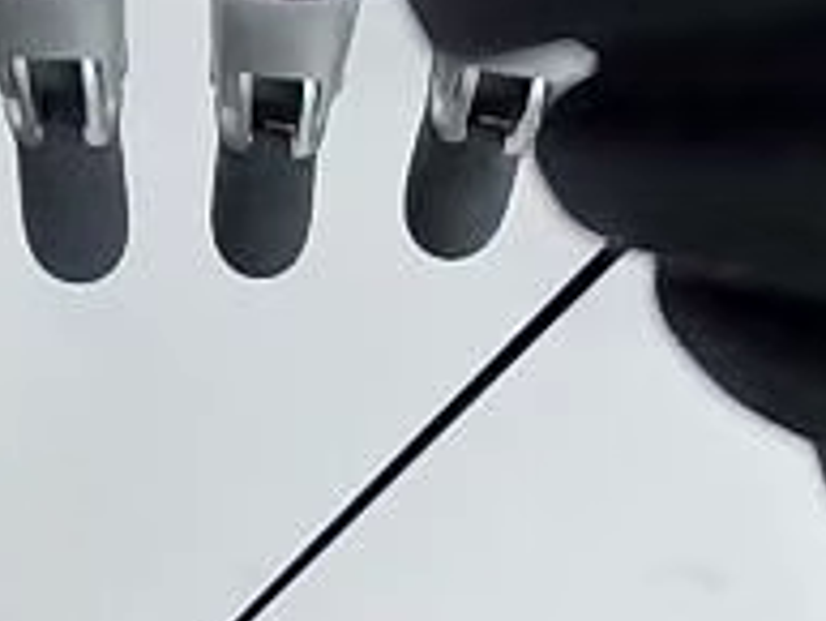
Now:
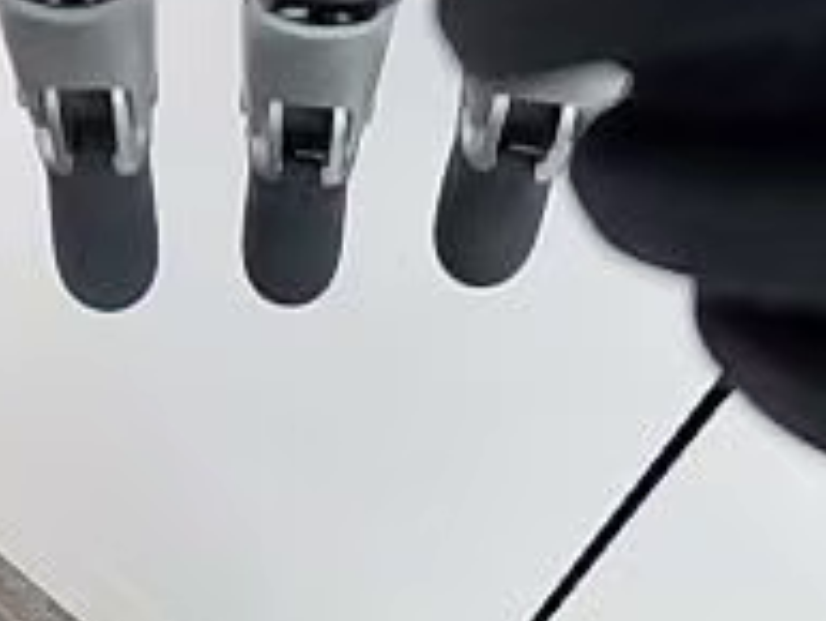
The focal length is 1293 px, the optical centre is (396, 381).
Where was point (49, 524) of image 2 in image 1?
out of view
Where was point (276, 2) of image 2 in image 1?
moved
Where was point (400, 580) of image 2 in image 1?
[174, 522]
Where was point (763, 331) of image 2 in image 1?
on the gripper
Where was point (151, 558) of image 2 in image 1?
out of view
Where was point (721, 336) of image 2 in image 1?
on the gripper
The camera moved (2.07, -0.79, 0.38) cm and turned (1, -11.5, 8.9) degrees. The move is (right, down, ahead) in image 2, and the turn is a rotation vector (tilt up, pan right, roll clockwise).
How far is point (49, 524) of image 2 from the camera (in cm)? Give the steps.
Match in image 1: out of view, so can't triangulate
Depth by eye ≈ 62.2 cm
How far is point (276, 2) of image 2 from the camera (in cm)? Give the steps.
Match in image 1: it moved, so can't triangulate
Depth by eye ≈ 13.9 cm
